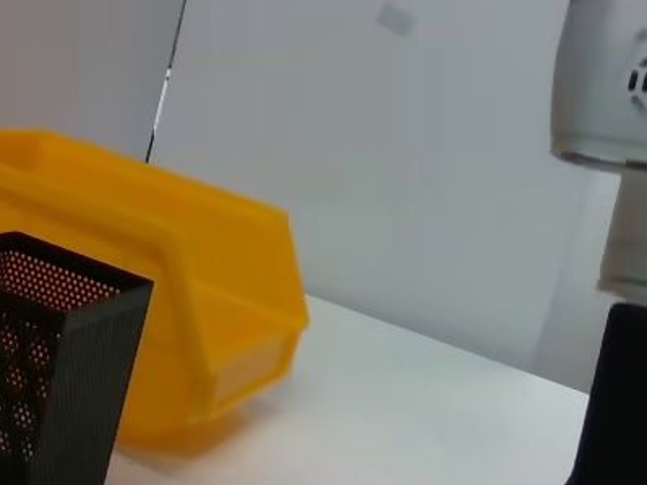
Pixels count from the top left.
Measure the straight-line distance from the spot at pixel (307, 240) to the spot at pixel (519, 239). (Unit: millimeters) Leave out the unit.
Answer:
191
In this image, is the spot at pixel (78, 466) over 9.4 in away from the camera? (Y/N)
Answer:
Y
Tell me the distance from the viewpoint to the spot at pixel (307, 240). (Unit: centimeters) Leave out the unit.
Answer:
91.6
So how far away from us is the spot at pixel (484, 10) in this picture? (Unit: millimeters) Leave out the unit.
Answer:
842
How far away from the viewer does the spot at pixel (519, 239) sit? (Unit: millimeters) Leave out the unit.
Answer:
866
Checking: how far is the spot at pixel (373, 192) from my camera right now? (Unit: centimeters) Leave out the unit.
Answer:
89.2
